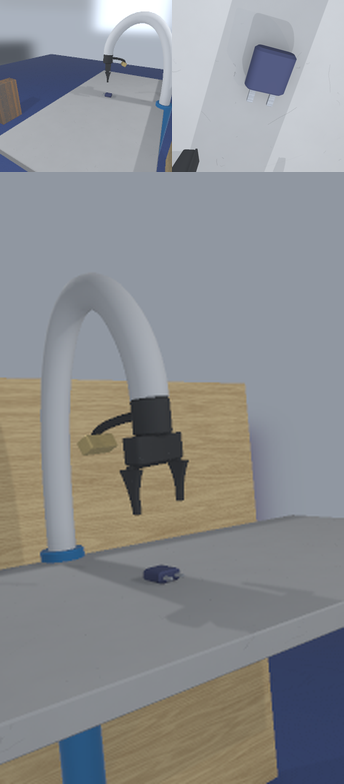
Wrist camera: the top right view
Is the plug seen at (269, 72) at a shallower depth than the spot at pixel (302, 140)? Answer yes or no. yes
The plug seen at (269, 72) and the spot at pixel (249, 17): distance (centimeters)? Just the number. 5.5
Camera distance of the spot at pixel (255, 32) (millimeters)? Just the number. 202
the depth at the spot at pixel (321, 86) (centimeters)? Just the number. 23.3
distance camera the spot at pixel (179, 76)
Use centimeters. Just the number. 21.4
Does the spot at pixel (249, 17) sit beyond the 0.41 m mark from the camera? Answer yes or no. no
